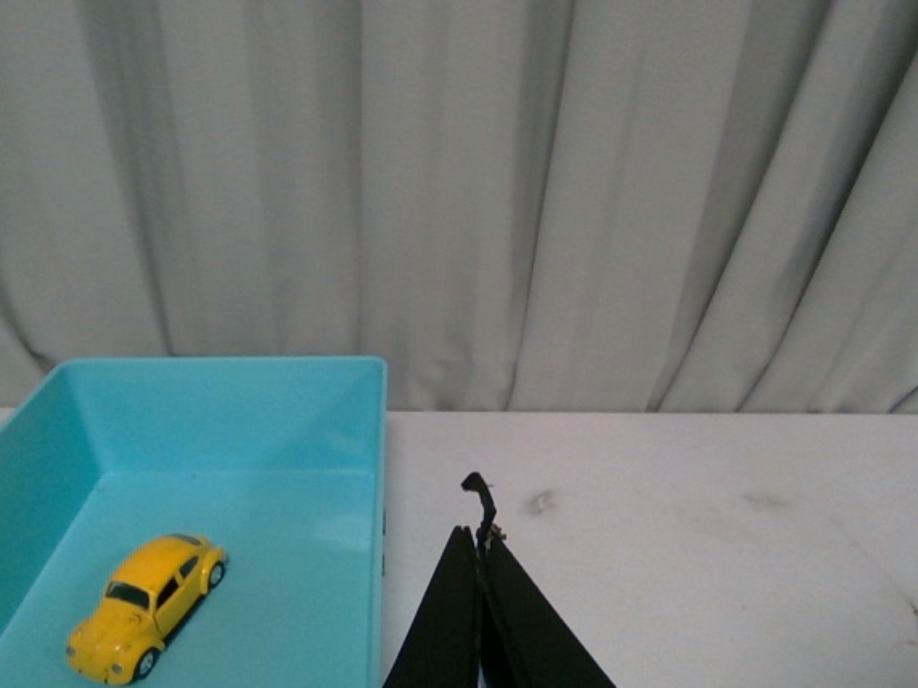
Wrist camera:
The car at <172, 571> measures 2.0 inches across.
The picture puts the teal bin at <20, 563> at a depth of 16.0 inches.
